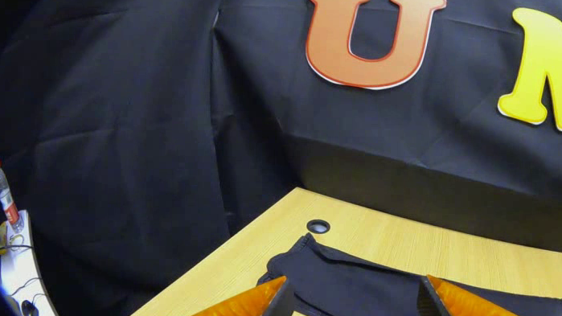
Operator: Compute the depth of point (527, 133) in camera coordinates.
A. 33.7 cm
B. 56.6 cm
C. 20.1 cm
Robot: A
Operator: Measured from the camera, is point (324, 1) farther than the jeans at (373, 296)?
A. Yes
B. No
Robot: A
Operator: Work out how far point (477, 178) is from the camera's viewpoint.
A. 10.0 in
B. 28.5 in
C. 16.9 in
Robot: C
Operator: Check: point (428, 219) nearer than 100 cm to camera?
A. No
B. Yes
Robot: B
